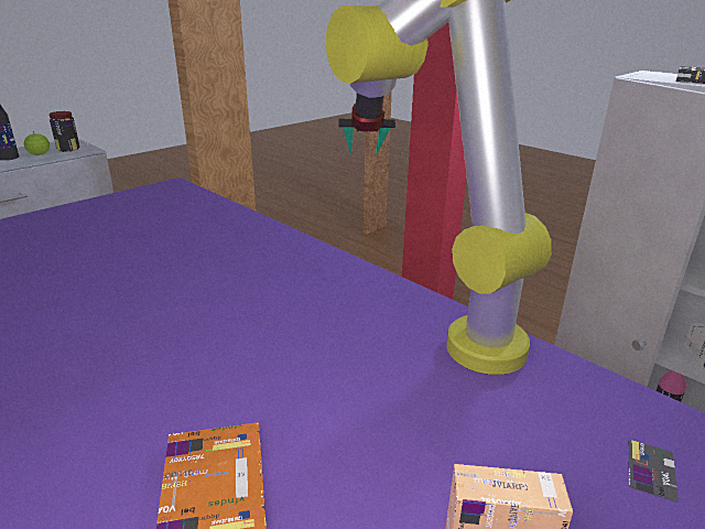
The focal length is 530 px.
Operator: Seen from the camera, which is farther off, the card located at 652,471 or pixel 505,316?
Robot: pixel 505,316
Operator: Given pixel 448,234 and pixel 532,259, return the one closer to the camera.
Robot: pixel 532,259
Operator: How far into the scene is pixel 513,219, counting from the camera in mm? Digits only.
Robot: 769
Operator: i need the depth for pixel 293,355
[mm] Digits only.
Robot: 886
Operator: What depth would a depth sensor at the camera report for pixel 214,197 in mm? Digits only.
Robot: 1558
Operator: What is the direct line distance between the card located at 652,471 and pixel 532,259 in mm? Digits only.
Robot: 314
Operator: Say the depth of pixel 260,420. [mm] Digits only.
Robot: 751
